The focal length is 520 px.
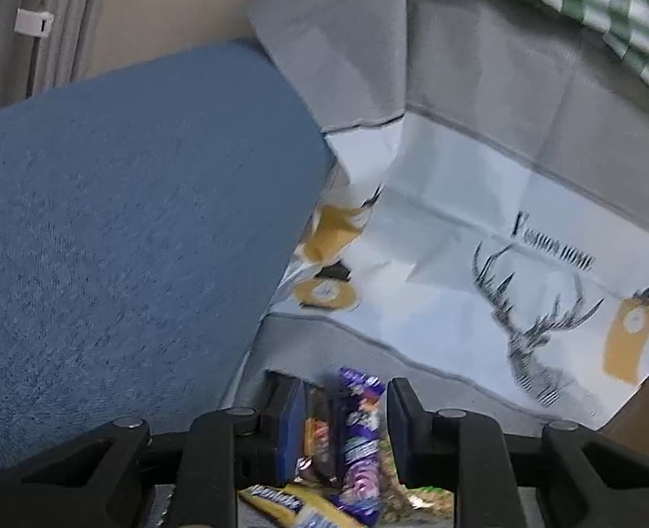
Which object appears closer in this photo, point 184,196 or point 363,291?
point 184,196

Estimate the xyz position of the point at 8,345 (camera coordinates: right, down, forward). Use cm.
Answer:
(-8.9, 2.3, 12.4)

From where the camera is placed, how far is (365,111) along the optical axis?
46.6 centimetres

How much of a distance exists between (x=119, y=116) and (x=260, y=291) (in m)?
0.122

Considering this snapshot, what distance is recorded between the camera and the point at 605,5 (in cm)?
46.3

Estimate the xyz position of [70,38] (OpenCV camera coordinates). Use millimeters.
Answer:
(-411, -360, 697)

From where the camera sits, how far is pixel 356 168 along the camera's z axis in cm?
44.0

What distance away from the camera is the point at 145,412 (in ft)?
0.517

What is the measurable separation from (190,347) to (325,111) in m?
0.310

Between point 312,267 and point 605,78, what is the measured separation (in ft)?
1.301

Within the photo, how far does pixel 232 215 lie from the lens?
25.8 centimetres

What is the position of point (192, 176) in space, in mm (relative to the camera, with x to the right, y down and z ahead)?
(-66, -43, 247)

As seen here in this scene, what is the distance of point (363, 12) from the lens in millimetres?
468

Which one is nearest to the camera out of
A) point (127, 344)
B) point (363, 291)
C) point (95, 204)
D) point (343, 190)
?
point (127, 344)

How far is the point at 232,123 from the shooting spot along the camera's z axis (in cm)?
31.9

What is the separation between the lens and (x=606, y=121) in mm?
514

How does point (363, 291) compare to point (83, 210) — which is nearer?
point (83, 210)

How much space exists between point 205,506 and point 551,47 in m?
0.572

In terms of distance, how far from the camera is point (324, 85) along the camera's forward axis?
1.511ft

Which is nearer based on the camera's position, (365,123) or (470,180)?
(365,123)

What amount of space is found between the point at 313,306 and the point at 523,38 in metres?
0.363

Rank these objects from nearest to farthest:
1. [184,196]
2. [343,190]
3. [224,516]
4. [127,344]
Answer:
[224,516]
[127,344]
[184,196]
[343,190]

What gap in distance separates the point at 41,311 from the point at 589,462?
0.147m
